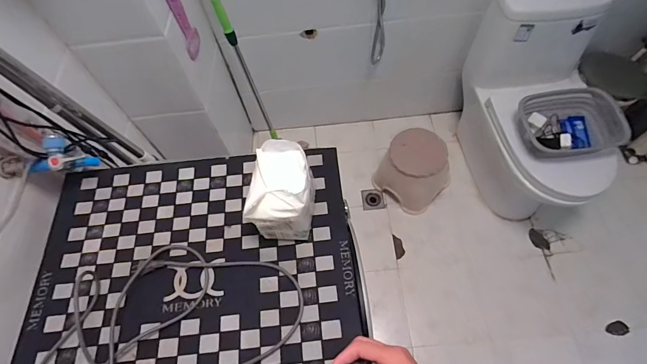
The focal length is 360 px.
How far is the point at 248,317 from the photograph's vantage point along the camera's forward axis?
0.64 m

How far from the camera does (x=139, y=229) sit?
733mm

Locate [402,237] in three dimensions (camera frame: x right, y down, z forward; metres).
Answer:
(0.366, 0.254, 1.646)

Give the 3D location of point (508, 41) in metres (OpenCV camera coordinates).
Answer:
(0.701, -0.532, 1.353)

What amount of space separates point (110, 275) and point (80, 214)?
0.16 metres

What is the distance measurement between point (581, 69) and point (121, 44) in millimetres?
1839

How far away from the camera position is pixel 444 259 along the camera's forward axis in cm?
158.3

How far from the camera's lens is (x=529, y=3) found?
1.27m

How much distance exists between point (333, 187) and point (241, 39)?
3.658 ft

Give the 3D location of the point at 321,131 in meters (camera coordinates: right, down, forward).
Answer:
(-0.013, -0.270, 1.907)

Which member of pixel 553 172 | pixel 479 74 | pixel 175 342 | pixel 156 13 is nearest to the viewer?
pixel 175 342

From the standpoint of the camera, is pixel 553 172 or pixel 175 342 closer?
pixel 175 342

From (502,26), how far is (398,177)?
744mm

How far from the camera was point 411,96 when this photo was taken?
6.471 ft

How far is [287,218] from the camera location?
0.62 m

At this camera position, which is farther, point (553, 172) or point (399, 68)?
point (399, 68)

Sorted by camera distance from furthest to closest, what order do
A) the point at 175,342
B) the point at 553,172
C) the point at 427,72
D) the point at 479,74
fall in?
the point at 427,72, the point at 479,74, the point at 553,172, the point at 175,342

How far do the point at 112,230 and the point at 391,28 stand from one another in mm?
1561

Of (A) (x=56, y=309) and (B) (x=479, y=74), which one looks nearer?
(A) (x=56, y=309)

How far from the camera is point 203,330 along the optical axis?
632 mm

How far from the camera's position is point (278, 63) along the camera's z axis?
1.67m

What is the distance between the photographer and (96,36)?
0.99 metres

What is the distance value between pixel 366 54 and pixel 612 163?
3.298 ft
